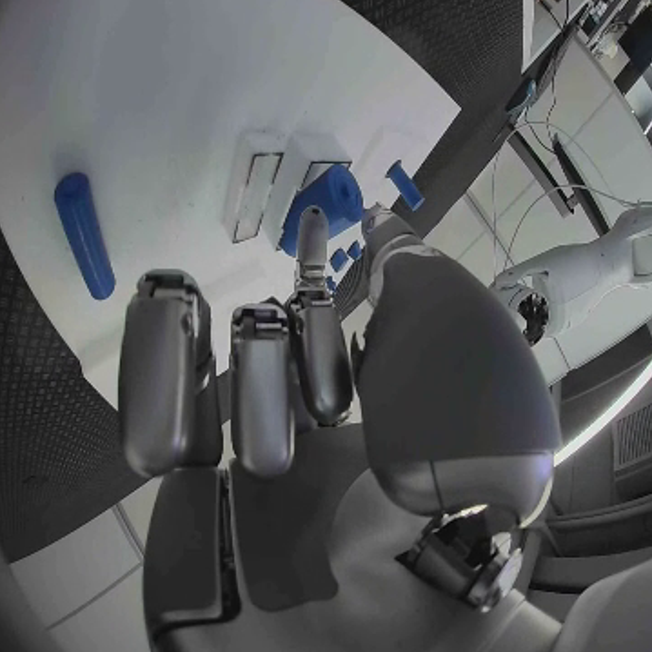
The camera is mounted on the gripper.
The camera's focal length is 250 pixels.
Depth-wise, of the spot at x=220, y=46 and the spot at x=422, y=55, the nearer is the spot at x=220, y=46.
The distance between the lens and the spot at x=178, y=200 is 0.102 metres.
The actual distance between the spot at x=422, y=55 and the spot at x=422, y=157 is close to 0.154 metres.
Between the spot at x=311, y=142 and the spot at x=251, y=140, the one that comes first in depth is the spot at x=251, y=140.
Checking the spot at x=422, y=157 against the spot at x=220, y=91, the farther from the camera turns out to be the spot at x=422, y=157.
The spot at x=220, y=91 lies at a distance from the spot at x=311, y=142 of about 0.063 metres.
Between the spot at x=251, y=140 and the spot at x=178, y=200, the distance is 0.043 metres.
